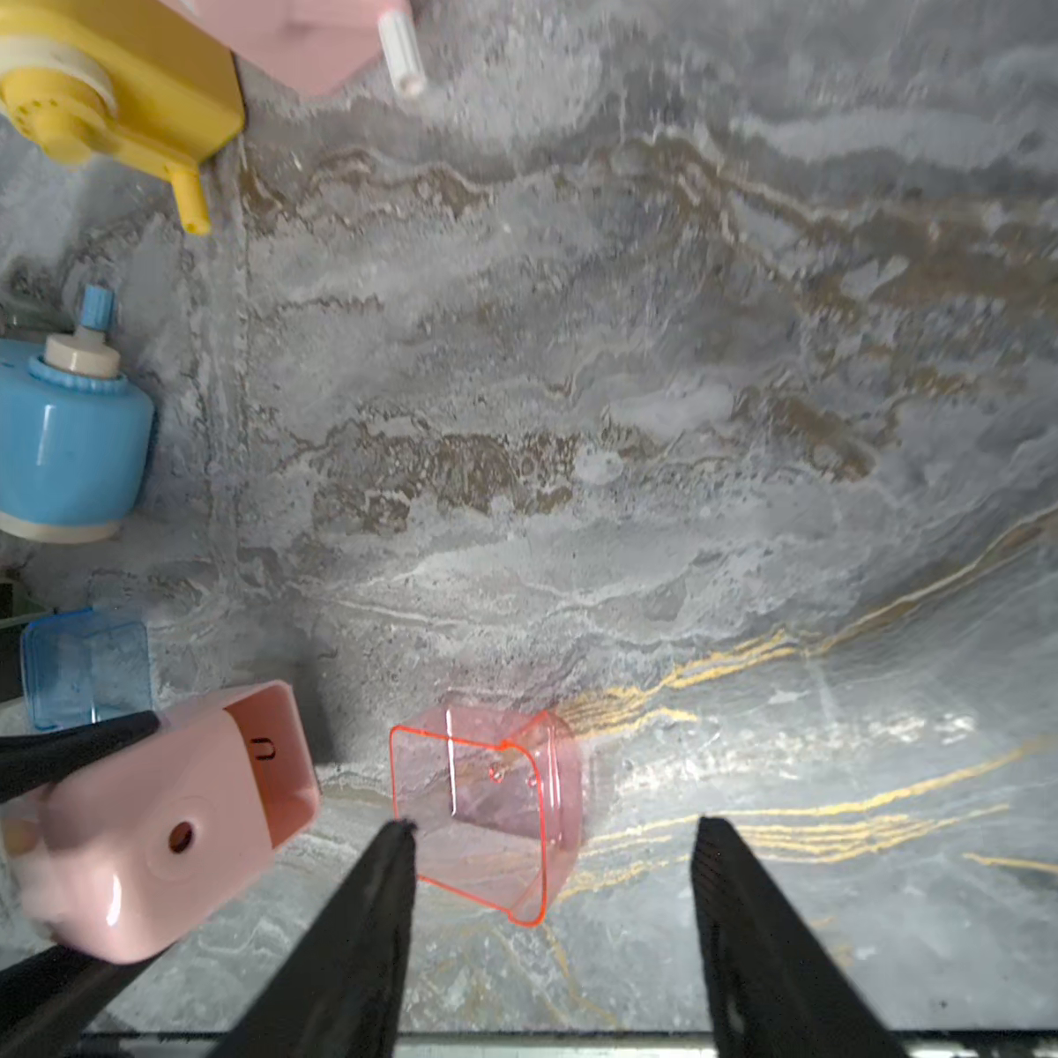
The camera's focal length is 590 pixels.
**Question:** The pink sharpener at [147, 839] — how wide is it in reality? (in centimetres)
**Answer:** 5.3 cm

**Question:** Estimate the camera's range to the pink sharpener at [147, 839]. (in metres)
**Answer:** 0.169 m

